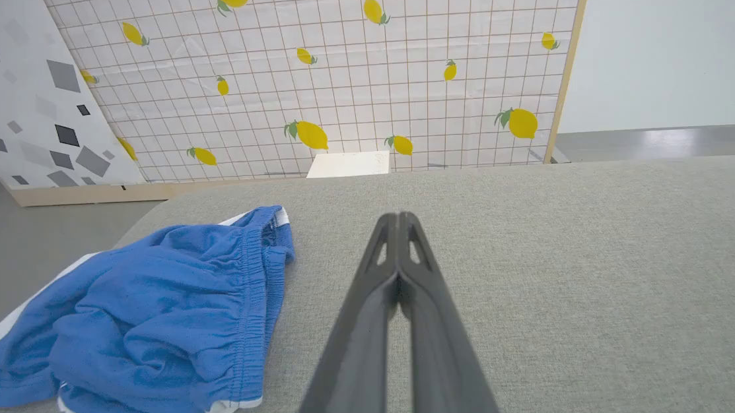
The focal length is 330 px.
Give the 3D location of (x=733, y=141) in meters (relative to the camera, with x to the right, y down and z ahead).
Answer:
(1.285, -0.227, 1.001)

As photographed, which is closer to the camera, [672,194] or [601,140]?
[672,194]

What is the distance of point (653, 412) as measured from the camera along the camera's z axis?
0.172 metres

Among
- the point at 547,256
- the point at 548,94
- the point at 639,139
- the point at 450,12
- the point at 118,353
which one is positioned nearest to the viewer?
the point at 118,353

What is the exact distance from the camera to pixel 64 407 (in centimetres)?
20.7

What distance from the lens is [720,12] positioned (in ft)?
2.559

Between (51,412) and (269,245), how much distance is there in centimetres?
19.0

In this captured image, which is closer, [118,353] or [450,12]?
[118,353]

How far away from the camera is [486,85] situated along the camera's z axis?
0.794 metres

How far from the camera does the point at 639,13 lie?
81.0cm

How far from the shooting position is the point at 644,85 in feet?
3.023

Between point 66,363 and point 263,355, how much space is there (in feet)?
0.383

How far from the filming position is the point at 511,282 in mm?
255

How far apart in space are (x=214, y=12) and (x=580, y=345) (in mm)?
906

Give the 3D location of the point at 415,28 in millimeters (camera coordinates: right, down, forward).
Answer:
(109, -417, 730)

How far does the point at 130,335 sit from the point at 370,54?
0.744 meters

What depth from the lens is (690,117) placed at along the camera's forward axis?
96.8 cm

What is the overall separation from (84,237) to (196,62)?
0.671m

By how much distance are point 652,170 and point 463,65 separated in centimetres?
51.5

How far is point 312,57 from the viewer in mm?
786

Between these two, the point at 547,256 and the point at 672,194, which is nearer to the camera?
the point at 547,256

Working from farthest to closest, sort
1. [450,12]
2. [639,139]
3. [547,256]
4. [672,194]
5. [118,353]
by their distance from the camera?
[639,139]
[450,12]
[672,194]
[547,256]
[118,353]

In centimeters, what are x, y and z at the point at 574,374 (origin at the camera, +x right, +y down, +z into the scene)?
(13.1, 10.6, 19.4)
